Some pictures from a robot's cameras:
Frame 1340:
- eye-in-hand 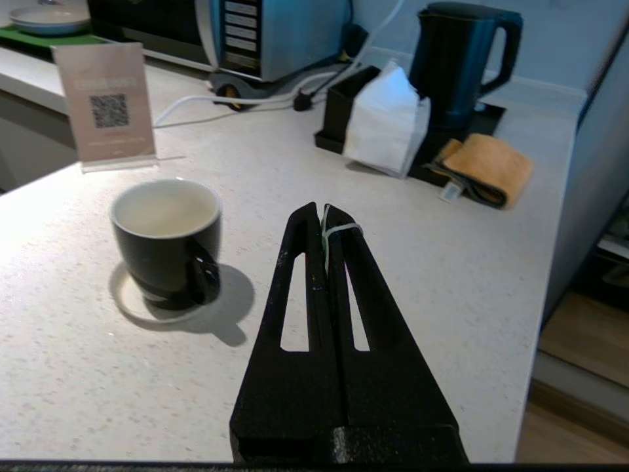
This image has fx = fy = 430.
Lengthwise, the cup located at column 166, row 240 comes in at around 116 mm.
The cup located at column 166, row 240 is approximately 81 mm in width.
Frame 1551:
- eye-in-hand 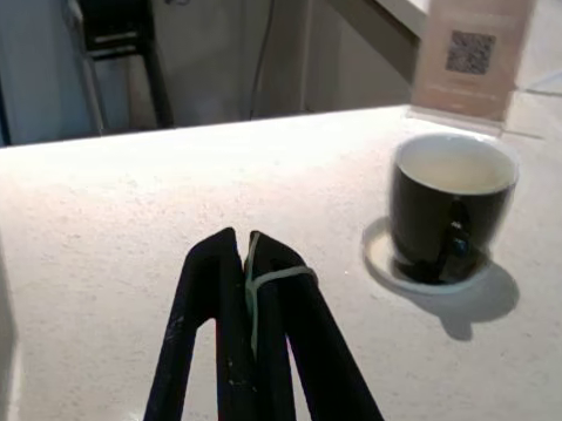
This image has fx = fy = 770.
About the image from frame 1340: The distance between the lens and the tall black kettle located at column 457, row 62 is 681 mm.
